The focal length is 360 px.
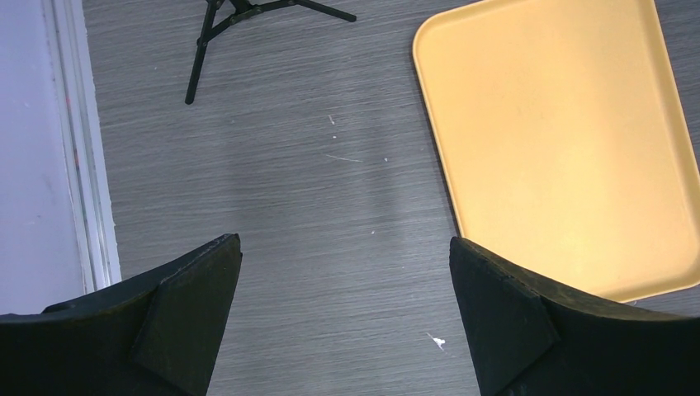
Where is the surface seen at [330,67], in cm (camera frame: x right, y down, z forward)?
(-1.9, -13.2, 35.4)

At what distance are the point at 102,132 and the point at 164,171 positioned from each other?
8.0 centimetres

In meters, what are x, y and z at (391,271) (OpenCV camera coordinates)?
(0.042, 0.071, 0.356)

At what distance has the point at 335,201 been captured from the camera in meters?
0.358

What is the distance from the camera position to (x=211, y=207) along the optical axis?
1.201 feet

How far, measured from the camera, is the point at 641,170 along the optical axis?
0.336 m

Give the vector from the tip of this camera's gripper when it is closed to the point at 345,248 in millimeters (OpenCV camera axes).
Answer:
(-2, 31, 209)

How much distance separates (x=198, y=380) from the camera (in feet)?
0.359

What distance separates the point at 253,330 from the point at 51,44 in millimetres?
380

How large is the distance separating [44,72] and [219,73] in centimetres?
20.4

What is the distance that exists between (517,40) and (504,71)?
32mm

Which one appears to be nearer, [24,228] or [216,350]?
[216,350]

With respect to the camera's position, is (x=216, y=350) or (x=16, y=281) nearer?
(x=216, y=350)

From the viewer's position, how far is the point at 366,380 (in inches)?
14.19

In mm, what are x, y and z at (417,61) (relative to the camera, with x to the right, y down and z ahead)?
(66, -135, 345)

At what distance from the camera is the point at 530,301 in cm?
8.3

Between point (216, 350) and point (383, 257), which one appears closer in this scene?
point (216, 350)

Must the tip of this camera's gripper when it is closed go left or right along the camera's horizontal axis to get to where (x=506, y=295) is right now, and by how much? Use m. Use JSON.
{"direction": "right", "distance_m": 0.045}

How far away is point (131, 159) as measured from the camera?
371 mm

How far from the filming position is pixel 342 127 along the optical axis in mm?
355

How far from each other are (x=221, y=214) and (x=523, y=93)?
323 millimetres

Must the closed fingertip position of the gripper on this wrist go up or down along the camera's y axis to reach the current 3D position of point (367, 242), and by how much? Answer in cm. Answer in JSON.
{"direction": "down", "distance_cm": 2.4}

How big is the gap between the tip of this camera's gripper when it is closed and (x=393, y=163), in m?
0.215

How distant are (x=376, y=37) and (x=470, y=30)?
0.299ft

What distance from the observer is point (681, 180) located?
0.333 metres
